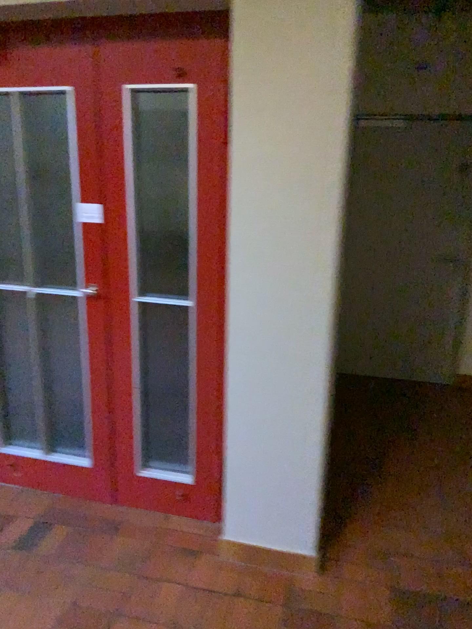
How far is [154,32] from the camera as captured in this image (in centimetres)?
202

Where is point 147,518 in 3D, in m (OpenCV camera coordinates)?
(-0.42, 1.01, 2.51)

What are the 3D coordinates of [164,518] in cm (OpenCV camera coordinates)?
(-34, 101, 251)

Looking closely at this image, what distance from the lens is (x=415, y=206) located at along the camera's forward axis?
3980mm

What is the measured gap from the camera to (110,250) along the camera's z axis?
2.29 m

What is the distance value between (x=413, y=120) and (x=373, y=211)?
70cm

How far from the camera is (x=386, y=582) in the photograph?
2.16 meters

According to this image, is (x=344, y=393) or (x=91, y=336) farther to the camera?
(x=344, y=393)

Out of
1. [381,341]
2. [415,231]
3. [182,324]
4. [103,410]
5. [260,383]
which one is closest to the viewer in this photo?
[260,383]

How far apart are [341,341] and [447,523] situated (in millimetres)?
1970

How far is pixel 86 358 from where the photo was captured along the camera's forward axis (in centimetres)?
245

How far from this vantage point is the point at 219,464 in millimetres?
2215

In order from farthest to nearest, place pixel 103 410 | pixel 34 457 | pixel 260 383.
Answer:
pixel 34 457 > pixel 103 410 > pixel 260 383

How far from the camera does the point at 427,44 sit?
3707 mm

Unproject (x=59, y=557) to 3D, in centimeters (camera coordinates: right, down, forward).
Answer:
(-75, 107, 224)

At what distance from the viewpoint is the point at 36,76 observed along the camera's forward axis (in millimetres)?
2174

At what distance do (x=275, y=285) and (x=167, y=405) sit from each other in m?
0.87

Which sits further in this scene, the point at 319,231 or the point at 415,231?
the point at 415,231

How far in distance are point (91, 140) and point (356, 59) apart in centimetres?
245

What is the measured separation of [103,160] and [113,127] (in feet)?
0.45

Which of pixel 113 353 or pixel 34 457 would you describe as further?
pixel 34 457

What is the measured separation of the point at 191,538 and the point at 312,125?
1826mm

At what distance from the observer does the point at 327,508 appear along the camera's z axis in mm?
2611
